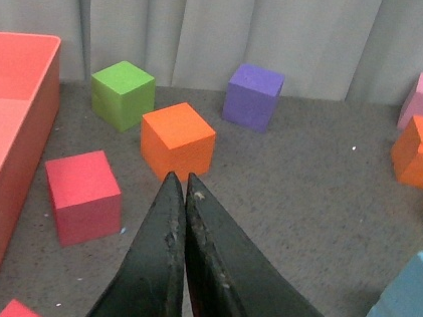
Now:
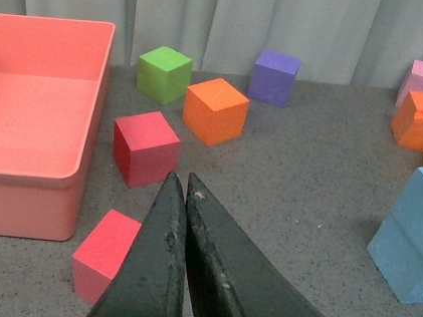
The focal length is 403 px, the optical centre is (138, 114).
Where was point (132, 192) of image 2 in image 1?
[65, 252]
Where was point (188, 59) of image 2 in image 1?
[149, 78]
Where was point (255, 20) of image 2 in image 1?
[231, 29]
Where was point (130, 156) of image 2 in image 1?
[57, 214]
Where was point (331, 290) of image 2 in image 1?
out of view
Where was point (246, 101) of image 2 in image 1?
[212, 134]
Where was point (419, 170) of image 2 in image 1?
[419, 255]
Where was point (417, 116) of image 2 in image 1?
[421, 150]
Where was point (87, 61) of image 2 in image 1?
[35, 80]
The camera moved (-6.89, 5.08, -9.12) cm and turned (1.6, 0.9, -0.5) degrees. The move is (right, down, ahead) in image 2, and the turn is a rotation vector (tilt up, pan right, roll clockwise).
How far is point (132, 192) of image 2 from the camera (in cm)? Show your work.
Same point in image 1: (65, 252)
Lens distortion: small
Corrected for the turn = (65, 252) rotated by (-1.6, -0.9, 0.5) degrees = (56, 264)
Shift in x = 56 - 132 = -76 px
Pixels from centre = 56 - 138 = -82 px
Depth = (focal length × move right - pixels from centre × move ahead) / shift = (403 × (-6.89) - (-82) × (-9.12)) / (-76) = (-2776.67 - 747.84) / (-76) = -3524.51 / (-76) = 46.4 cm
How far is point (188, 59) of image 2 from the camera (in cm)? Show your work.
Same point in image 1: (149, 78)
Lens distortion: small
Corrected for the turn = (149, 78) rotated by (-1.6, -0.9, 0.5) degrees = (143, 89)
Shift in x = 143 - 188 = -45 px
Pixels from centre = 143 - 138 = 5 px
Depth = (focal length × move right - pixels from centre × move ahead) / shift = (403 × (-6.89) - 5 × (-9.12)) / (-45) = (-2776.67 - (-45.6)) / (-45) = -2731.07 / (-45) = 60.7 cm
